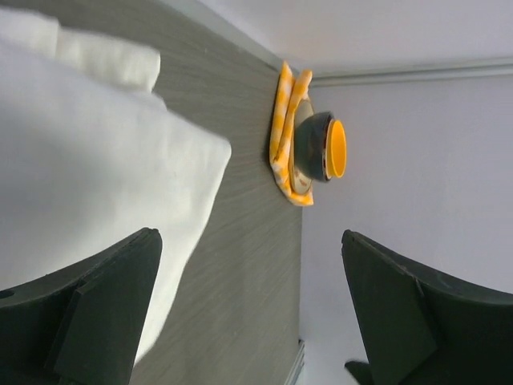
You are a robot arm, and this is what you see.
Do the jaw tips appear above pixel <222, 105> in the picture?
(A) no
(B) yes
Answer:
(A)
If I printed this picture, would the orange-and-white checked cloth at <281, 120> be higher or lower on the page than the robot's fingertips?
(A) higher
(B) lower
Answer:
(A)
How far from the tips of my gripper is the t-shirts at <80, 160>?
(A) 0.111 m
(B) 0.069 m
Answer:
(A)
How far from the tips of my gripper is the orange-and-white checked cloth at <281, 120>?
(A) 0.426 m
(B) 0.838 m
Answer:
(A)
